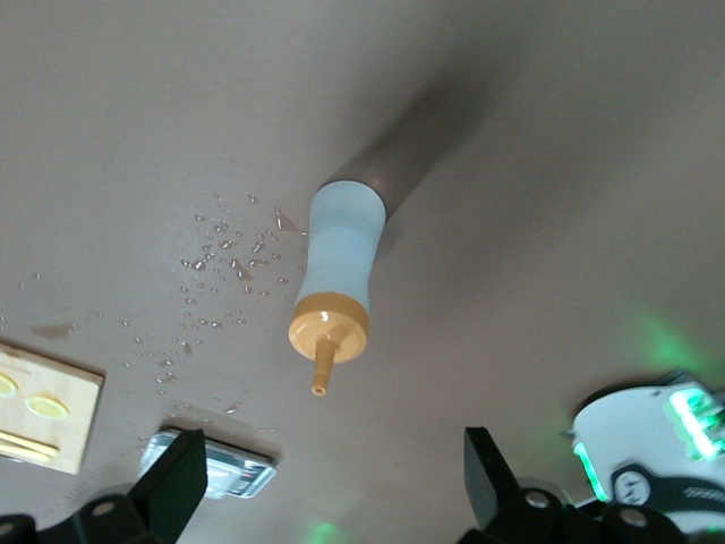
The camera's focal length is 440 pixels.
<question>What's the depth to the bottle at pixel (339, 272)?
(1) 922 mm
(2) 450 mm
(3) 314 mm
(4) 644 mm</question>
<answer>(3)</answer>
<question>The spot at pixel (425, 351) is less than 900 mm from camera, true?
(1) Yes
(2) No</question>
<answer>(1)</answer>
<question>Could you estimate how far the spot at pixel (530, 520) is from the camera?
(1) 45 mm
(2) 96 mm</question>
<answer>(2)</answer>
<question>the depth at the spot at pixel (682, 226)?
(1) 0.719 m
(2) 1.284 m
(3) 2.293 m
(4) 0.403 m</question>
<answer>(4)</answer>
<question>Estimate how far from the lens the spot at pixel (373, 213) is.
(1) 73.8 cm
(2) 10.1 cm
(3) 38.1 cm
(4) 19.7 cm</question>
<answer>(3)</answer>
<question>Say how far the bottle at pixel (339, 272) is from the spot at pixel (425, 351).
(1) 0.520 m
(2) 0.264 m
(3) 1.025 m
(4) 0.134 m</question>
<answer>(2)</answer>
